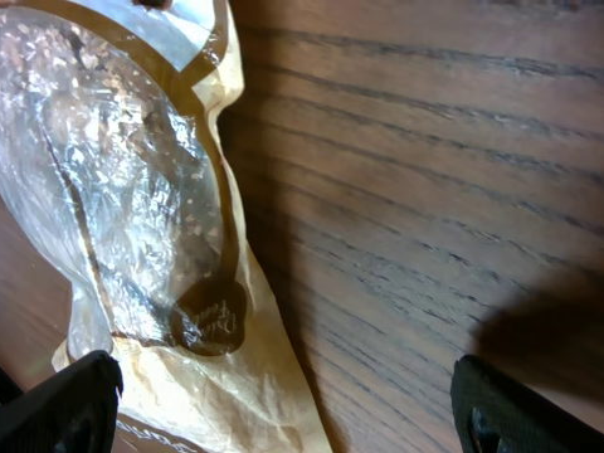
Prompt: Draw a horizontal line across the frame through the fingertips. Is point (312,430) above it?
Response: no

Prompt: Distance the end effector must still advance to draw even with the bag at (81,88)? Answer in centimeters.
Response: approximately 2.5cm

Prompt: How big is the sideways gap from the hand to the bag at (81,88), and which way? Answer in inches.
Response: 1.9in to the left

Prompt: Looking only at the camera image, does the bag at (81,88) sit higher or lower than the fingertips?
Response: higher

